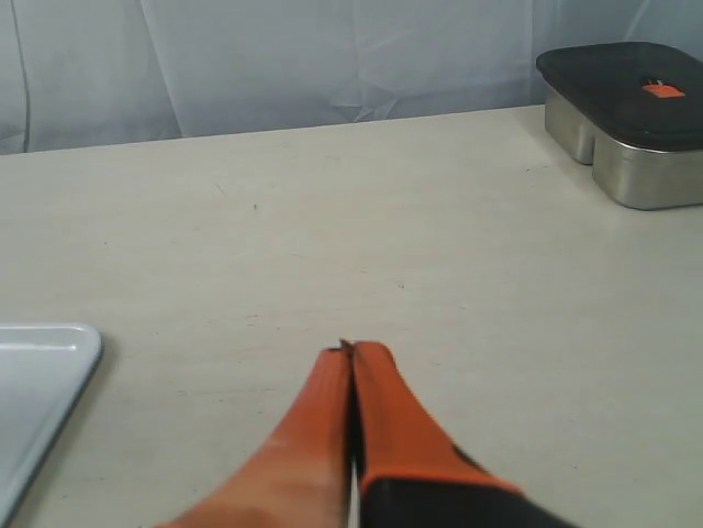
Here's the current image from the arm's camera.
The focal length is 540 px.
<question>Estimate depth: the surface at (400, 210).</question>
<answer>Estimated at 50.0 cm.</answer>
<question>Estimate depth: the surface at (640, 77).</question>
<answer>Estimated at 52.7 cm.</answer>
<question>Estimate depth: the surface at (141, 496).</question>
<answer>Estimated at 29.0 cm.</answer>
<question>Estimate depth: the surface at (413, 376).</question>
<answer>Estimated at 34.1 cm.</answer>
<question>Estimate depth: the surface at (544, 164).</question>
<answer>Estimated at 54.9 cm.</answer>
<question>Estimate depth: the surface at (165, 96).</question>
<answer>Estimated at 70.5 cm.</answer>
